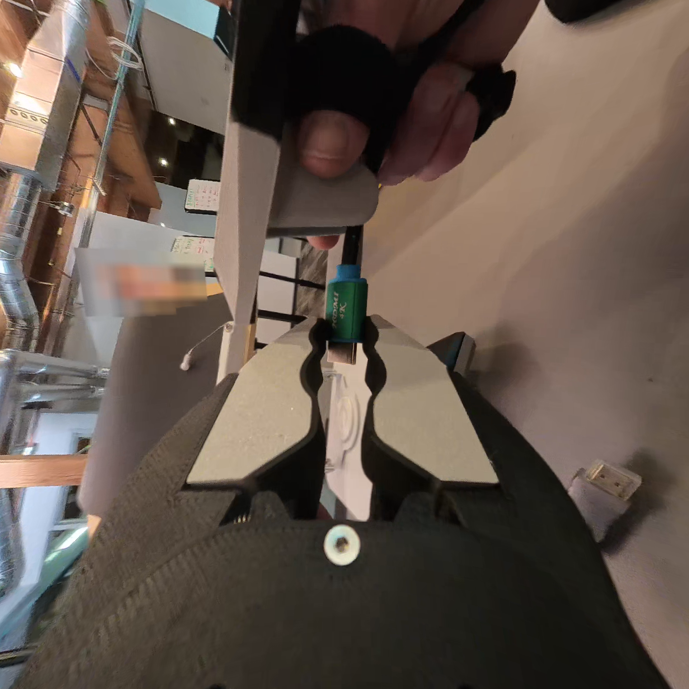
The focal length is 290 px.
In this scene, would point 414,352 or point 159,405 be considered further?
point 159,405

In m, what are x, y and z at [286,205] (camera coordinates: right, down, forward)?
(-0.021, -0.050, 0.104)

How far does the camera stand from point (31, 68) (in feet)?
8.327

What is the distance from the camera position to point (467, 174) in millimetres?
252

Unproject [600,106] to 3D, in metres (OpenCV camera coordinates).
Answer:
(0.140, -0.130, 0.159)

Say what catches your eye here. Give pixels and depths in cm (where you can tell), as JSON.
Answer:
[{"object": "green plug", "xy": [345, 311], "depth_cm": 12.1}, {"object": "clear cap", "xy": [608, 488]}, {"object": "desk", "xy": [540, 261], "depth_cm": 17.9}]

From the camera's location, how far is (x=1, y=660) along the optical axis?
108.1cm

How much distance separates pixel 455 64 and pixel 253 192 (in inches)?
4.06

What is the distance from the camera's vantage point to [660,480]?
0.119m

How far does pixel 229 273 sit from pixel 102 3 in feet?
22.939

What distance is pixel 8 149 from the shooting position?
7.876ft

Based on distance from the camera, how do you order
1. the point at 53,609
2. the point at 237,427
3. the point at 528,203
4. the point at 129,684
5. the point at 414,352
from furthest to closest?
the point at 53,609
the point at 528,203
the point at 414,352
the point at 237,427
the point at 129,684

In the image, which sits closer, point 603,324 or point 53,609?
point 603,324

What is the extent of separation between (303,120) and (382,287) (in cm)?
28.9

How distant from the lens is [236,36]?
0.074 m

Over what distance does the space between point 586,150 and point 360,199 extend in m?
0.147

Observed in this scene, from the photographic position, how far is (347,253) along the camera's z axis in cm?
12.8

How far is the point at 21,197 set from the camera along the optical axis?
2446 millimetres
